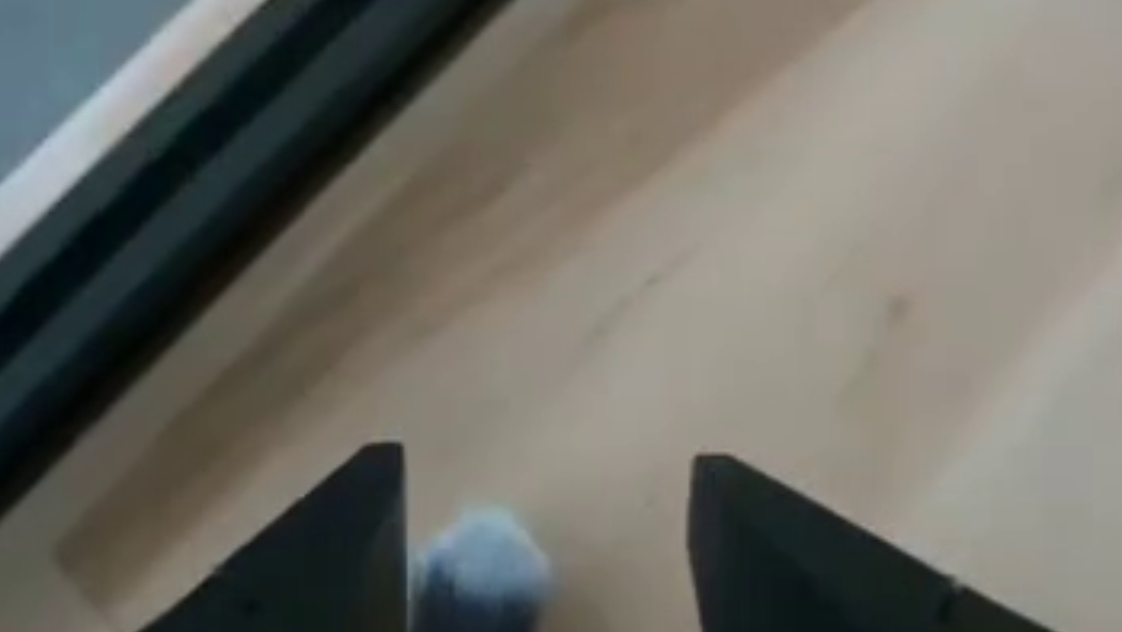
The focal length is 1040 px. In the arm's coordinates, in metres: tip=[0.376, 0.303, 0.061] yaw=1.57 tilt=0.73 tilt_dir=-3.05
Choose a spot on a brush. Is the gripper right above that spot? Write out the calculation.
Brush: pixel (482, 572)
Spot straight below the gripper: (563, 553)
Offset right in the image: about -0.011 m
Offset up in the image: about -0.002 m
Image right, in the arm's axes = (cos(yaw), sin(yaw)) = (cos(1.57), sin(1.57)) = (0.001, 1.000)
Image up, in the arm's axes = (-sin(yaw), cos(yaw)) = (-1.000, 0.001)
Move = offset right * image right + offset up * image up = -0.011 * (0.001, 1.000) + (-0.002) * (-1.000, 0.001) = (0.002, -0.011) m
New position = tip + move = (0.376, 0.303) + (0.002, -0.011) = (0.378, 0.292) m
Length of the move = sqrt(0.002^2 + (-0.011)^2) = 0.011 m
Lined up (within 0.02 m)? 0.011 < 0.02, so yes
